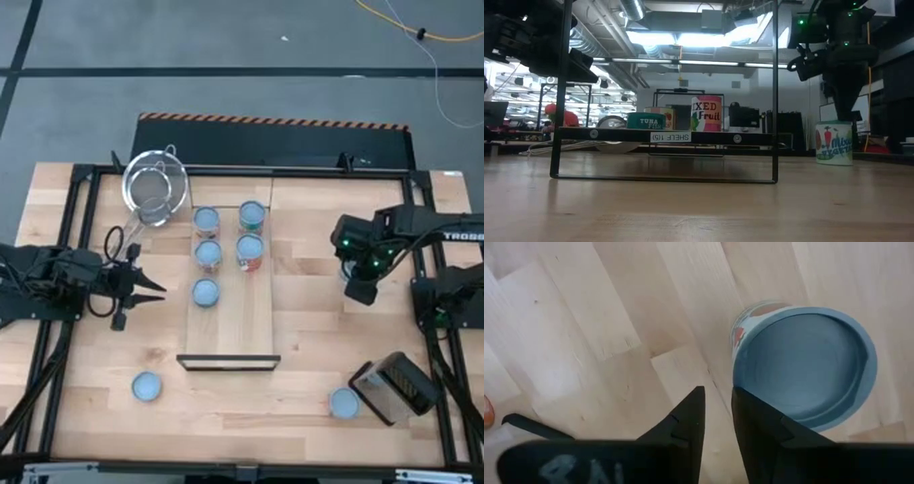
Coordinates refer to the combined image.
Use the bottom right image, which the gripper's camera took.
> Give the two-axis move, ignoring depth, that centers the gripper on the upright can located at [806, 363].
Right by 1.8 inches and up by 0.6 inches
